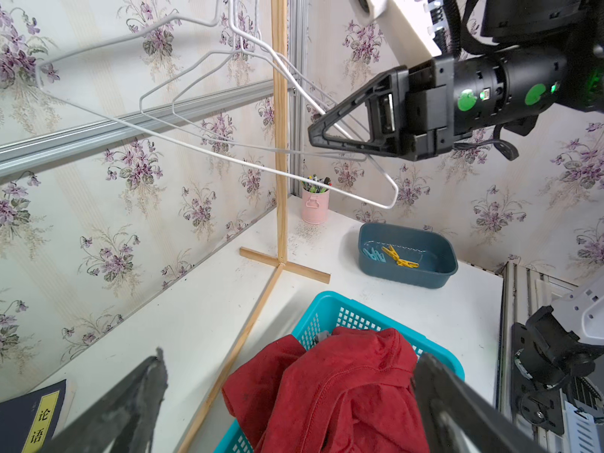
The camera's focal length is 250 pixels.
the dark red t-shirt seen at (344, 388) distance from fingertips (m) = 0.241
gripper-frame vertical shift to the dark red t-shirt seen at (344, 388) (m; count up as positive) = -0.201
